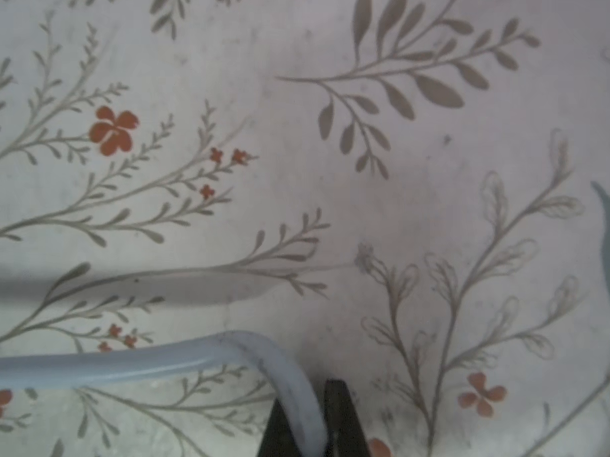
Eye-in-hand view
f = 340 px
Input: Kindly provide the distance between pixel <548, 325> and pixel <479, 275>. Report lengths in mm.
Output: Roughly 23 millimetres
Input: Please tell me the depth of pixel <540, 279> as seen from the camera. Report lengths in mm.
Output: Roughly 91 millimetres
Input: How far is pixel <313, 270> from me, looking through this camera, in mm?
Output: Roughly 98 millimetres
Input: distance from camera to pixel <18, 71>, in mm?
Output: Roughly 102 millimetres
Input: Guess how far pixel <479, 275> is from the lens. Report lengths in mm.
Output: Roughly 93 millimetres
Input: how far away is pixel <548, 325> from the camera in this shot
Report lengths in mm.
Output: Roughly 92 millimetres
